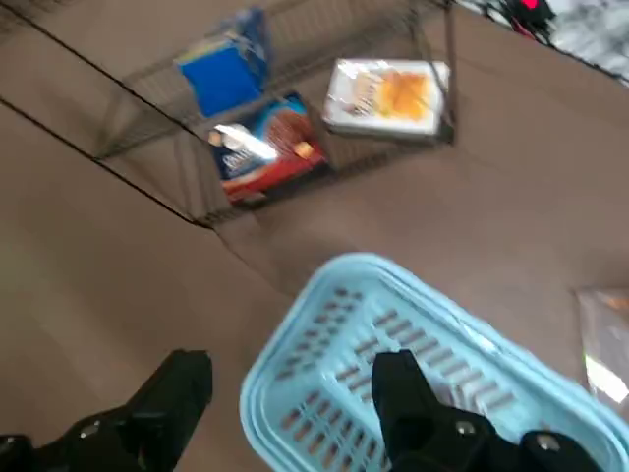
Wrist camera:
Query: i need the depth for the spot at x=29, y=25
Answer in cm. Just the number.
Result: 76.8
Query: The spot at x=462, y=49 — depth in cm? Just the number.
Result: 54.6
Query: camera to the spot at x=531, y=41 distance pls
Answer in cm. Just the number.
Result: 52.2
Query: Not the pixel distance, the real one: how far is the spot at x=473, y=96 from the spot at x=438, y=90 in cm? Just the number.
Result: 7.0
